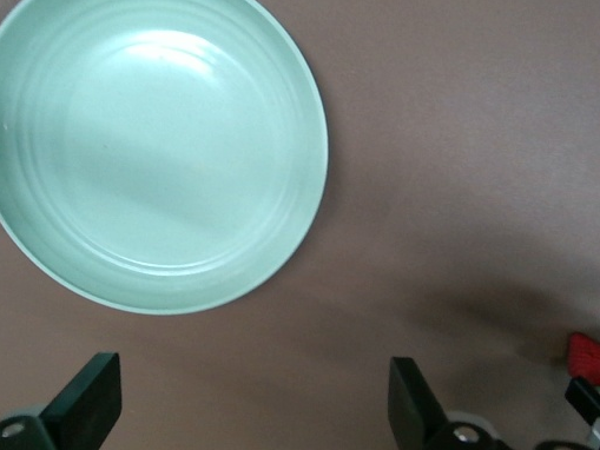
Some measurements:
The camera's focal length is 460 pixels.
Should the operator aim the camera further left or right to push the plate located at x=151, y=134 out of the frame sooner?
A) right
B) left
A
Which sideways direction, right or left, would bring the gripper nearer to the red strawberry located at x=591, y=361 as the camera sees it?
A) left
B) right
B
Turning the photo upside down by spinning it 180 degrees, on which side would the red strawberry located at x=591, y=361 appear, right or left?
A) left
B) right
A
